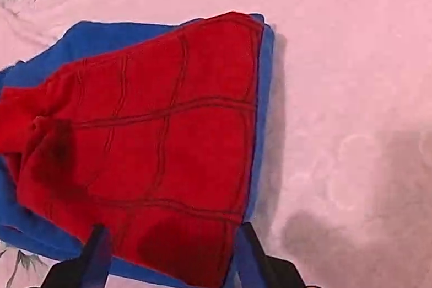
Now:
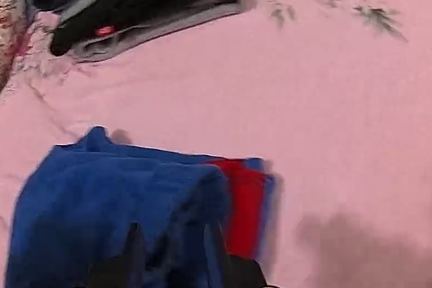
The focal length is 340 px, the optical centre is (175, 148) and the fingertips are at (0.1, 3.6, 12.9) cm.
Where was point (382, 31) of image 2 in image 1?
out of view
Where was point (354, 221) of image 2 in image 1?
[367, 86]
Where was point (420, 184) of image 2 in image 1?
out of view
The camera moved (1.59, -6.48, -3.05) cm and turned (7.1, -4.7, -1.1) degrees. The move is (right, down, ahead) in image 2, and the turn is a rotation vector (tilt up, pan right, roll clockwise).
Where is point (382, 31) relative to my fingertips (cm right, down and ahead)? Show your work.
Match in image 1: out of view, so can't triangulate
Depth by eye ~ 25.4 cm
Right of the camera ~ 18.8 cm
Down from the camera ~ -10.5 cm
Offset = (right, down, depth) - fingertips = (18.8, -10.5, 25.4) - (0.1, 3.6, 12.9) = (18.7, -14.1, 12.5) cm
Would closing now pinch that exact spot? no
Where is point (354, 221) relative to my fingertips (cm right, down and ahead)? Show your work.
Match in image 1: (367, 86)
Lens distortion: too large to triangulate
Depth by eye ~ 19.3 cm
Right of the camera ~ 11.5 cm
Down from the camera ~ 4.7 cm
Offset = (right, down, depth) - fingertips = (11.5, 4.7, 19.3) - (0.1, 3.6, 12.9) = (11.4, 1.1, 6.4) cm
Would closing now pinch that exact spot? no
